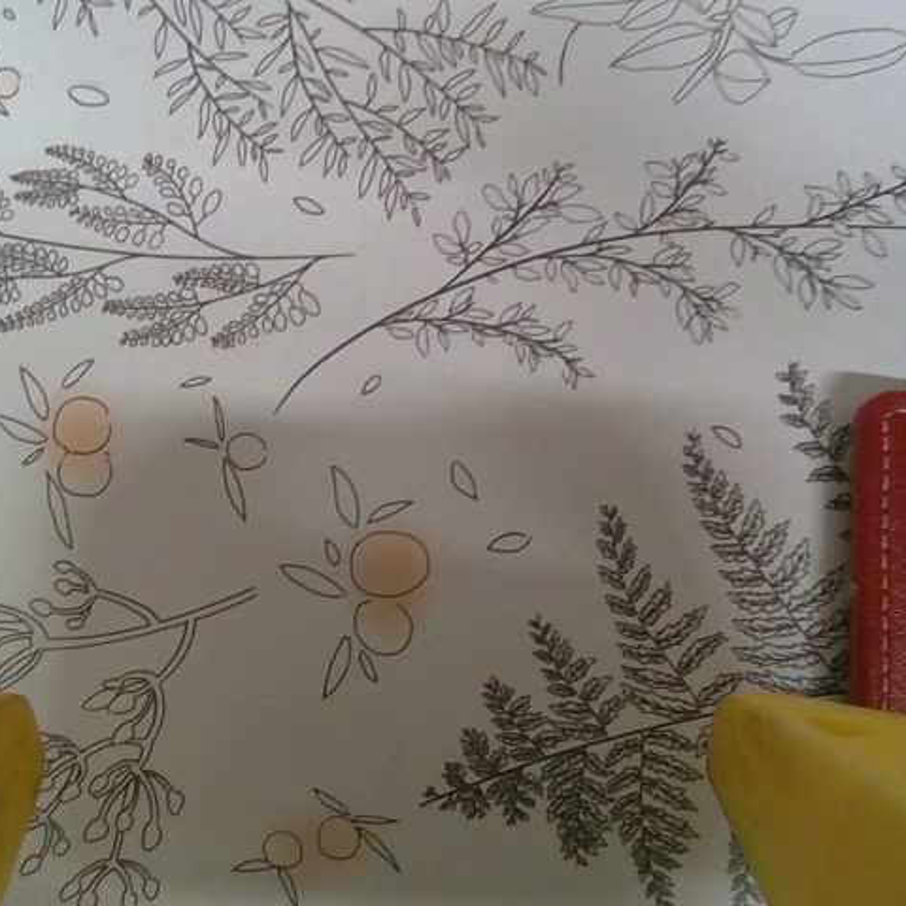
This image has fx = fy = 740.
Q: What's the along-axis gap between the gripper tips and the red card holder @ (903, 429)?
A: about 32 mm
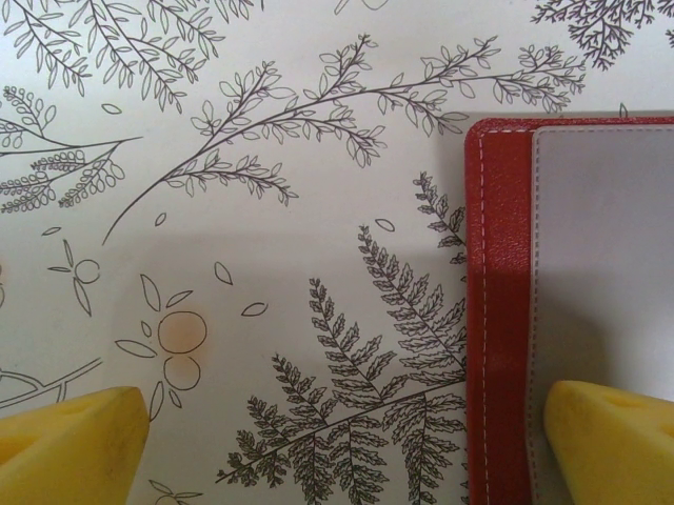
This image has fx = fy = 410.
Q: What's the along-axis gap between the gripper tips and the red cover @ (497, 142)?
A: about 25 mm
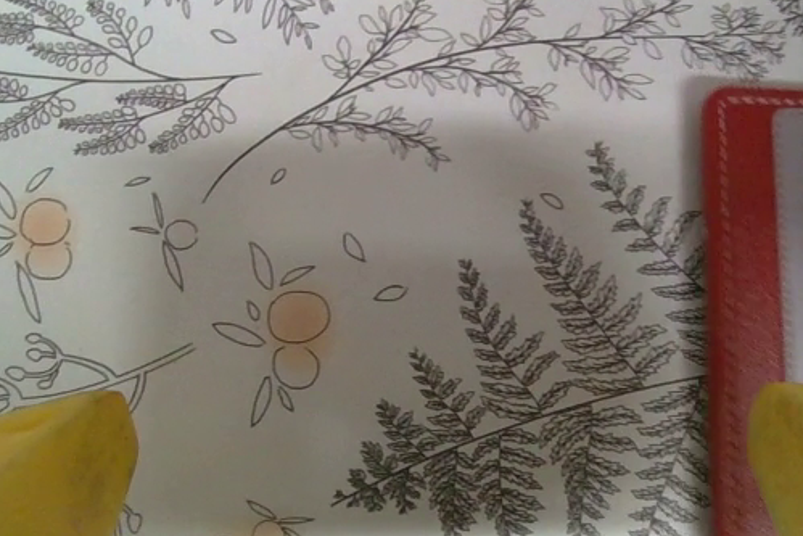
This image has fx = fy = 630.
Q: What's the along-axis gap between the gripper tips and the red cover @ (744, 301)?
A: about 35 mm
